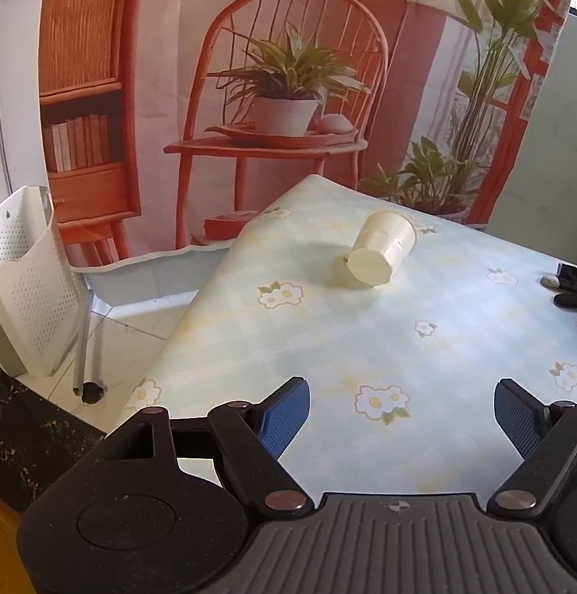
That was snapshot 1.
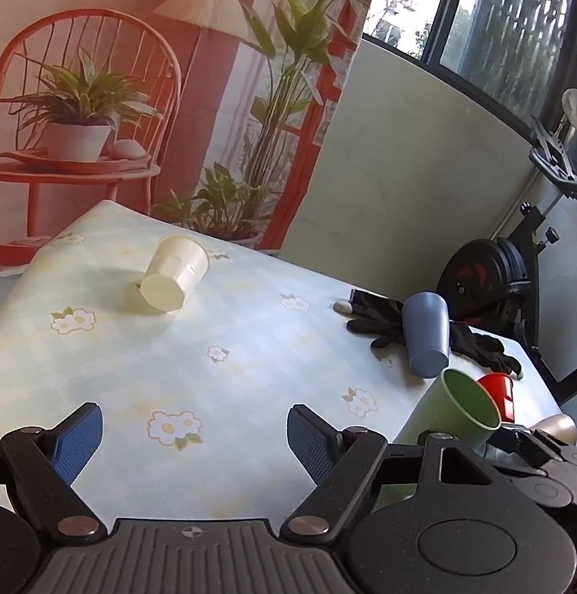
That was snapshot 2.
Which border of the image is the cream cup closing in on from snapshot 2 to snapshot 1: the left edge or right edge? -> right edge
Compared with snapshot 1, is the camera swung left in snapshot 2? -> no
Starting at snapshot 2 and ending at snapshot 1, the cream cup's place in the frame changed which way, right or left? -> right
